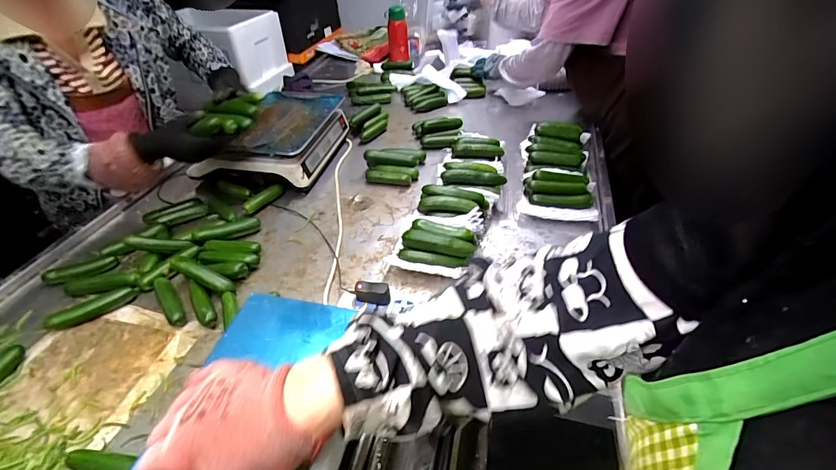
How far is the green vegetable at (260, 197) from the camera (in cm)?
90.3
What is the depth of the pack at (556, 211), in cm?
85.4
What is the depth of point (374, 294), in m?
0.63
